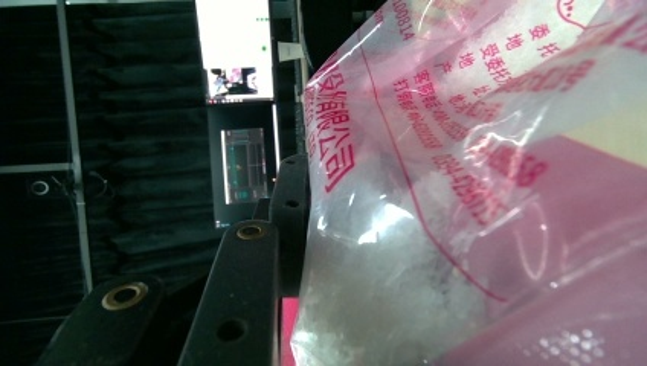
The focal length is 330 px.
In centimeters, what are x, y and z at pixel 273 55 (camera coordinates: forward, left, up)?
(160.9, 24.1, 62.2)

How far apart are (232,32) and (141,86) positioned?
0.701 m

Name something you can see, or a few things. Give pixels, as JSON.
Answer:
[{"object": "bag", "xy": [473, 189]}]

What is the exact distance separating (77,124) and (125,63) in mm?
450

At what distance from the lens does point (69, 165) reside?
1.906 metres

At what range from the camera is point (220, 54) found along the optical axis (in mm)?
1592

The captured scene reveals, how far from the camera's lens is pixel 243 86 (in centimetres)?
161.6

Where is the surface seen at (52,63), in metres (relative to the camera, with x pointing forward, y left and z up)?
(1.886, 1.555, 0.690)

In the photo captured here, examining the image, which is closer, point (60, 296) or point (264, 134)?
point (264, 134)

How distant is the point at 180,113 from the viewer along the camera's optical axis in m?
1.884

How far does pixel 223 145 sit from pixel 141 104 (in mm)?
653

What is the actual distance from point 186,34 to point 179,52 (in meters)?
0.113

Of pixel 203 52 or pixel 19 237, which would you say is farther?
pixel 19 237

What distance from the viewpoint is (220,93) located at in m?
1.619

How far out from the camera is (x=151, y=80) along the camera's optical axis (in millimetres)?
1880

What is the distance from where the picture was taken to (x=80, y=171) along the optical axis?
189.7cm

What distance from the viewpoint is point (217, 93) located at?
161.9 cm
